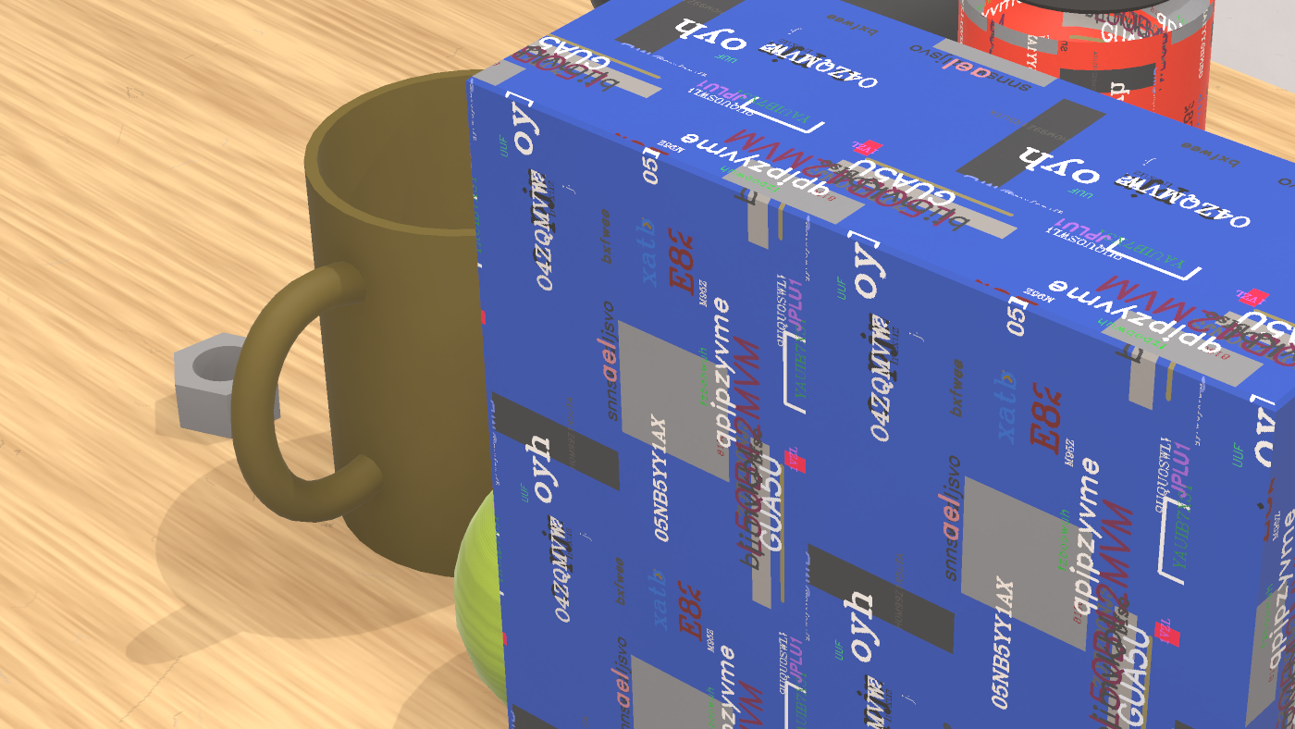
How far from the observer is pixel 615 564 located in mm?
579

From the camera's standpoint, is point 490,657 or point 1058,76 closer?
point 490,657

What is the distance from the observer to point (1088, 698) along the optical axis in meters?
0.511

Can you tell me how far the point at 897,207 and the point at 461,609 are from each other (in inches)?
8.78

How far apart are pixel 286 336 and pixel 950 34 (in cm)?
32.4

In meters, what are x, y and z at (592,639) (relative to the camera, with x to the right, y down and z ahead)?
(-0.010, 0.051, 0.594)

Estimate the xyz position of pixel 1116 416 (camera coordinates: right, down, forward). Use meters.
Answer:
(0.070, 0.008, 0.479)

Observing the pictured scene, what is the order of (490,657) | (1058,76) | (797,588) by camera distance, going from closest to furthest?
(797,588), (490,657), (1058,76)

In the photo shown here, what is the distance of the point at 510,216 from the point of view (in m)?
0.555

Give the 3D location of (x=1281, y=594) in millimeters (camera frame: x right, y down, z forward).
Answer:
(95, 35, 483)

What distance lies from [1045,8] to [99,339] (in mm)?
278

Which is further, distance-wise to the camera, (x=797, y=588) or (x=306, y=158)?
(x=306, y=158)

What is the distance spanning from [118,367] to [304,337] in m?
0.050

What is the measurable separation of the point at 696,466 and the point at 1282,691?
11.0cm

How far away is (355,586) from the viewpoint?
766 mm

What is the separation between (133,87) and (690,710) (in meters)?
0.450

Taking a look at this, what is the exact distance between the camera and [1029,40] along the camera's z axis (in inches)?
29.04

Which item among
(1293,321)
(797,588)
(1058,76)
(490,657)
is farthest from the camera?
(1058,76)

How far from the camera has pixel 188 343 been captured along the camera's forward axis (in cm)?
85.6

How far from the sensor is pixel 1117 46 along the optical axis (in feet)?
2.406

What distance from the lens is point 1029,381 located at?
48.8 centimetres

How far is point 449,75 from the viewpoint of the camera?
0.776m

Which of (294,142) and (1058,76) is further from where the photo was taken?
(294,142)
